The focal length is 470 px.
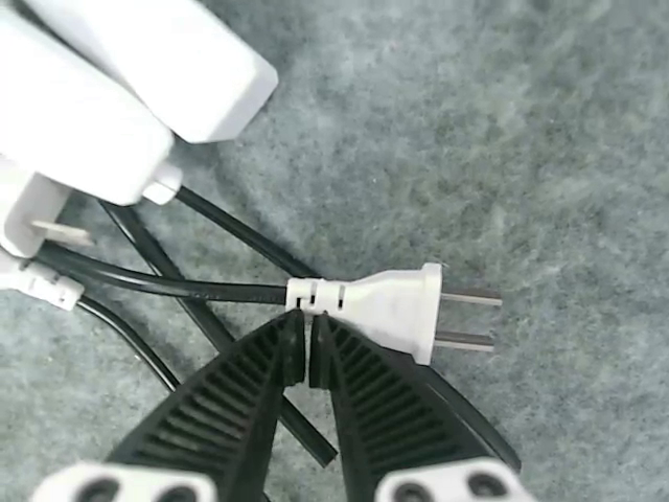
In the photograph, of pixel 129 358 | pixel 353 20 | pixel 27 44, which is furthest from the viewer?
pixel 129 358

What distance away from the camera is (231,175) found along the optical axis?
12.2 cm

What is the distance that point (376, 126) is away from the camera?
119 mm

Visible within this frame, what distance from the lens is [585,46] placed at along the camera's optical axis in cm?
11.5

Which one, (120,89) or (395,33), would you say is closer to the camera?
(120,89)

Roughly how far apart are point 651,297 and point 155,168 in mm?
133

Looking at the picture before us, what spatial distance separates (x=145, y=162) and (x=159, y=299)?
0.048 m

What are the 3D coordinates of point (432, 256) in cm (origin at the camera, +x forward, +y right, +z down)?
(12.8, 2.4, 0.1)

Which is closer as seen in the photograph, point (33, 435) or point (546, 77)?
point (546, 77)

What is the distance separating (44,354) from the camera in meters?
0.133

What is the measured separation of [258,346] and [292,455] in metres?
0.053

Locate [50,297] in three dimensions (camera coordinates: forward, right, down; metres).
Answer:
(0.122, -0.076, 0.012)

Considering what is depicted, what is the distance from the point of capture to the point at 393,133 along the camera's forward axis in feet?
0.392

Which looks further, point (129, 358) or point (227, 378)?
point (129, 358)

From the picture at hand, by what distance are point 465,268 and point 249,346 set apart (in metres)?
0.061

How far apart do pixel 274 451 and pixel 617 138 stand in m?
0.129

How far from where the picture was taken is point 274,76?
110 mm

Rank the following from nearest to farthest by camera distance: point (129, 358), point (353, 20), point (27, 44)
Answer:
1. point (27, 44)
2. point (353, 20)
3. point (129, 358)

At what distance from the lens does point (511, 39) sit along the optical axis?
0.374ft

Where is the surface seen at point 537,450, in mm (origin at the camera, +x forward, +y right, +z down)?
(145, 59, 61)

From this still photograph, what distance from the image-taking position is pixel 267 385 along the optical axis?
97 mm

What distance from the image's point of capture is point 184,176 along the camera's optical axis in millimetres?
122

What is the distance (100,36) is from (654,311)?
0.152m
